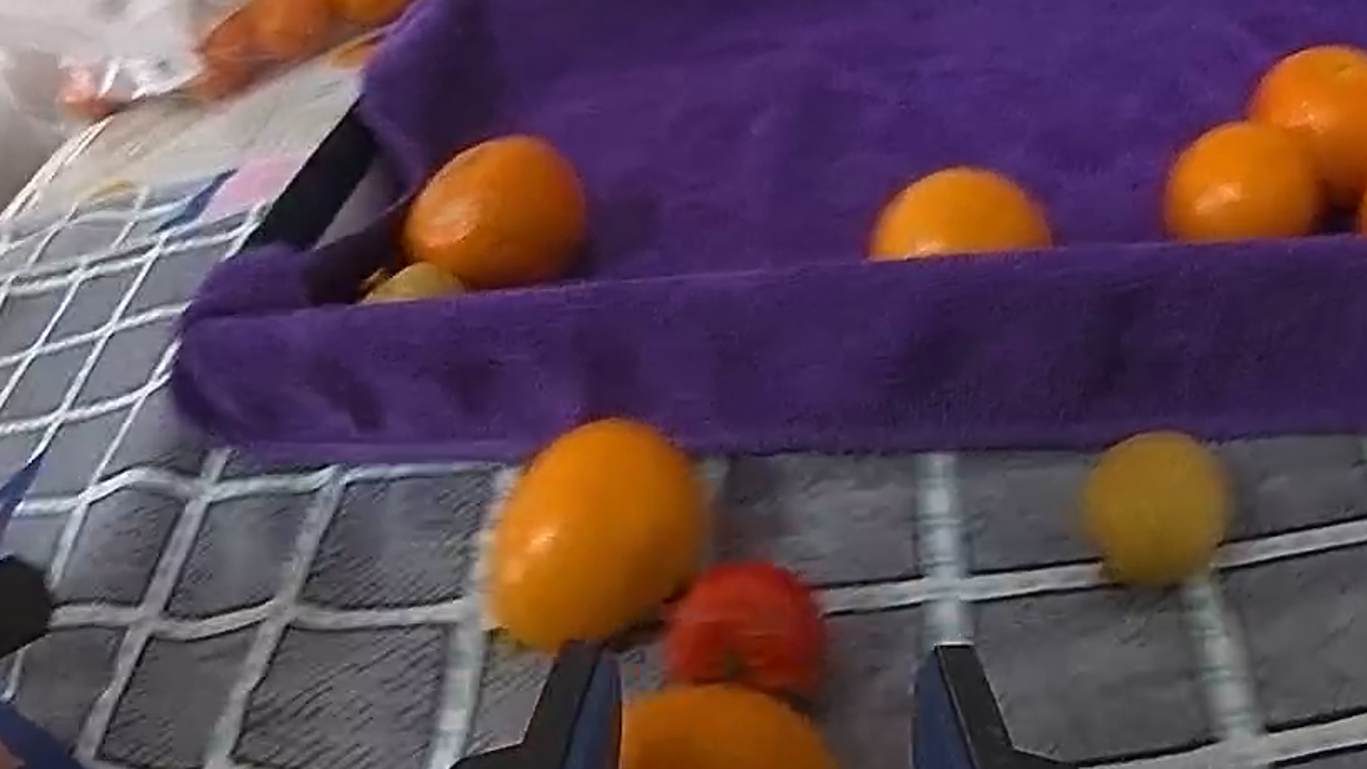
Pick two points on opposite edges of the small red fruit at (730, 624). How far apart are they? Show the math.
Physical size ≈ 2.4 cm
Edges: (666, 613), (829, 642)
Apparent size = √((829 − 666)² + (642 − 613)²) = 166 px
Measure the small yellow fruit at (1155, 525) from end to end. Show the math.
Physical size ≈ 2.4 cm
Edges: (1155, 433), (1155, 589)
Apparent size = 589 − 433 = 156 px
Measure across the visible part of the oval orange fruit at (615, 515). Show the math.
Physical size ≈ 4.2 cm
Edges: (505, 638), (678, 447)
Apparent size = √((678 − 505)² + (638 − 447)²) = 258 px
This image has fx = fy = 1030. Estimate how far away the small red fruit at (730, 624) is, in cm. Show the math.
Depth = focal length × physical size / apparent size = 1030 × 2.4 / 166 = 14.9 cm
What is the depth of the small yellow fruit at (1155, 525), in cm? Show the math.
Depth = focal length × physical size / apparent size = 1030 × 2.4 / 156 = 15.8 cm
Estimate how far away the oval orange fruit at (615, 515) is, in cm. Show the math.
Depth = focal length × physical size / apparent size = 1030 × 4.2 / 258 = 16.8 cm
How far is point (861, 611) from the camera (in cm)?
16.5
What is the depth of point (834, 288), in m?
0.169
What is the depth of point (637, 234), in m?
0.247
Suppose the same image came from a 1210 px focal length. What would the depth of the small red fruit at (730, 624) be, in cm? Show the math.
Depth = focal length × physical size / apparent size = 1210 × 2.4 / 166 = 17.5 cm
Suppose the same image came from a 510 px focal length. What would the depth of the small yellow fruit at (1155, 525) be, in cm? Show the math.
Depth = focal length × physical size / apparent size = 510 × 2.4 / 156 = 7.8 cm
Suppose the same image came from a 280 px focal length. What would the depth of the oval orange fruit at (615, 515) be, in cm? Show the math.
Depth = focal length × physical size / apparent size = 280 × 4.2 / 258 = 4.6 cm
